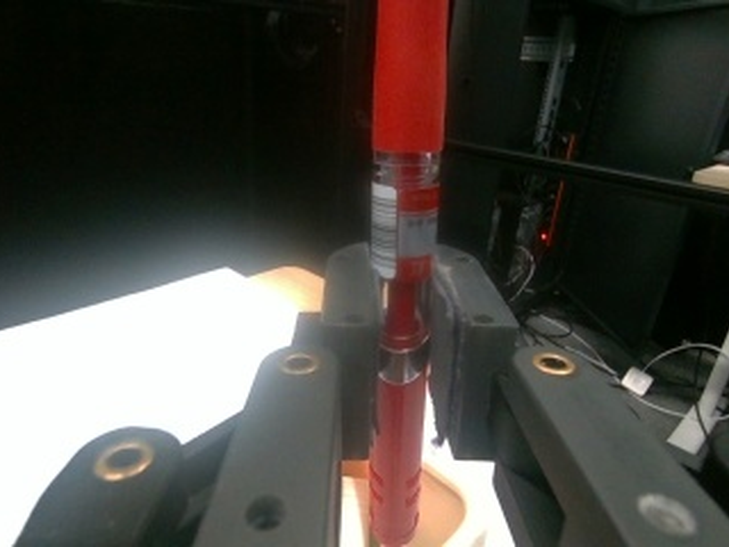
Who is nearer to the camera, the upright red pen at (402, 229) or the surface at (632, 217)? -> The upright red pen at (402, 229) is nearer the lens.
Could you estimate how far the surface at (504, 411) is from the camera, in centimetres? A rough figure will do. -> Looks like 7cm.
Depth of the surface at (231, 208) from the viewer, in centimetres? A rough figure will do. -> I'd say 118cm.
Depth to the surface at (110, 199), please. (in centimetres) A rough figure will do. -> It's about 96cm away.
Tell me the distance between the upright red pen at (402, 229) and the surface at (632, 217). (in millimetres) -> That's roughly 1633mm.
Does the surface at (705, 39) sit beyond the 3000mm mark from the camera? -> No
